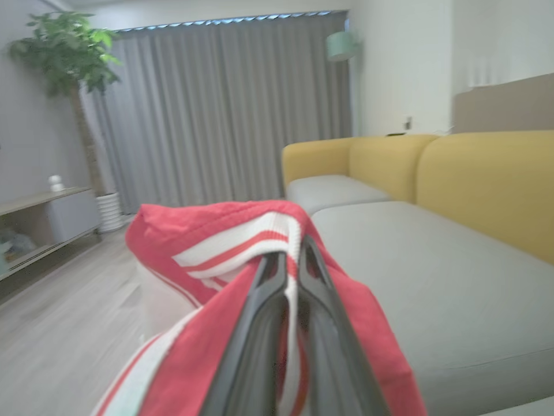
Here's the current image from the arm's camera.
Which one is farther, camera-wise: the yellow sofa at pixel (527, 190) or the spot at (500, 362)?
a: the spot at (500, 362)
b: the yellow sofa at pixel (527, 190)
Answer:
b
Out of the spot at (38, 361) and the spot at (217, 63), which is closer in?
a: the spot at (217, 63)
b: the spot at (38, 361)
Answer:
b
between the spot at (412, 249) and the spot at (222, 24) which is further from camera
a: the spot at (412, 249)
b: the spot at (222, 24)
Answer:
b
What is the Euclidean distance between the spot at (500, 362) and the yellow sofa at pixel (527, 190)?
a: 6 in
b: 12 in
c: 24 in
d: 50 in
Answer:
c
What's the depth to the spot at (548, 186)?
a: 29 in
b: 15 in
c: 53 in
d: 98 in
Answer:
a
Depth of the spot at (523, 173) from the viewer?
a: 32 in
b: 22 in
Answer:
a
